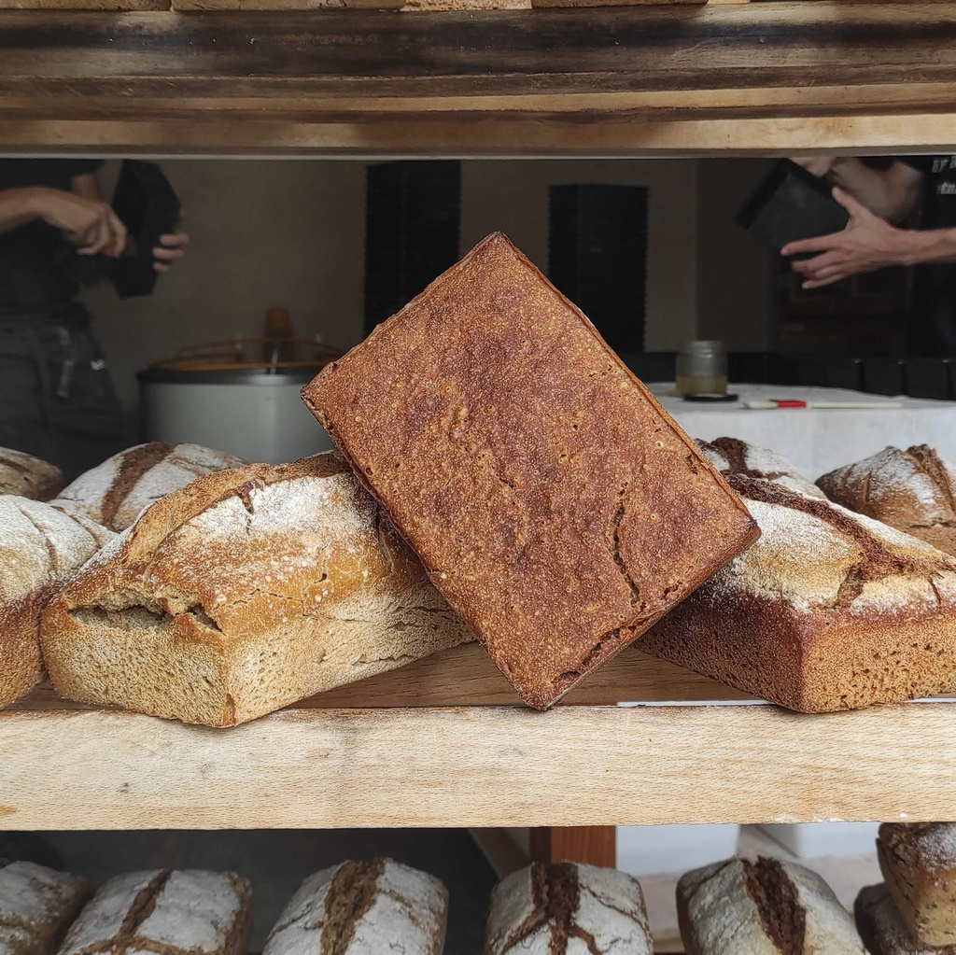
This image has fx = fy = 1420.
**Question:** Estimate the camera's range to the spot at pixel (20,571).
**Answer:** 806 mm

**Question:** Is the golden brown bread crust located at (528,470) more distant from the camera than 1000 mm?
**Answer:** no

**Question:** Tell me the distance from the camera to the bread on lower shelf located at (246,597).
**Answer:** 744 mm

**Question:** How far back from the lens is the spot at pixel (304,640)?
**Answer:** 775 mm

